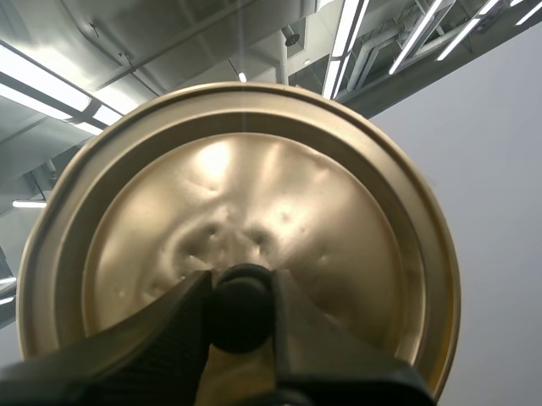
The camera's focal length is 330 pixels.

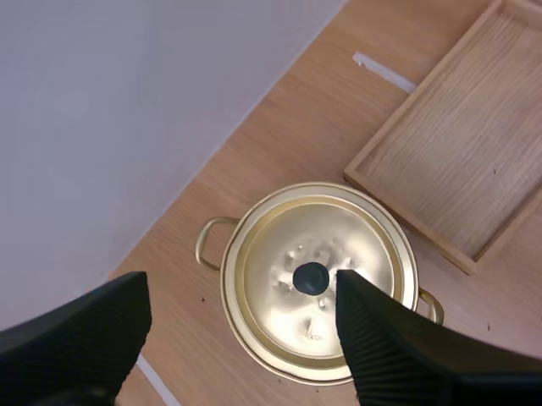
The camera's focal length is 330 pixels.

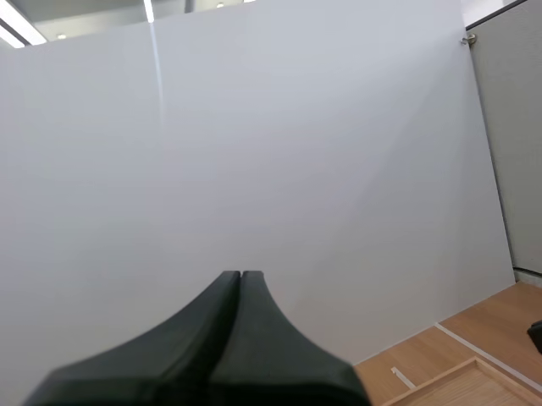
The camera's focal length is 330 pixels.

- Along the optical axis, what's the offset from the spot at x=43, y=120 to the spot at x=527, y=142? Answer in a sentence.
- Along the optical axis, the spot at x=527, y=142 is offset behind the spot at x=43, y=120 by 0.17 m.
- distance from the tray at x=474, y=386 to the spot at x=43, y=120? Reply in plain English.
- Straight-line distance, the tray at x=474, y=386 to the spot at x=43, y=120: 0.87 m.
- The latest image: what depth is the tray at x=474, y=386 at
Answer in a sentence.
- The tray at x=474, y=386 is at a depth of 0.58 m.
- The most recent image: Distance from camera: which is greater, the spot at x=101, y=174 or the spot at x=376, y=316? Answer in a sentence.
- Seen from the camera, of the spot at x=101, y=174 and the spot at x=376, y=316 the further one is the spot at x=376, y=316.
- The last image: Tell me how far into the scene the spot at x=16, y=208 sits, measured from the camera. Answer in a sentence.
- The distance between the lens and the spot at x=16, y=208 is 0.54 m.
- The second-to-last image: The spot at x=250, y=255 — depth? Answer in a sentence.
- From where the picture was taken, the spot at x=250, y=255 is about 0.31 m away.
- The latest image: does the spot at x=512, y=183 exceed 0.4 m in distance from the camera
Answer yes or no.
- Yes.
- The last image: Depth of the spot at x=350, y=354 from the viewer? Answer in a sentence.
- Measured from the camera, the spot at x=350, y=354 is 0.73 m away.
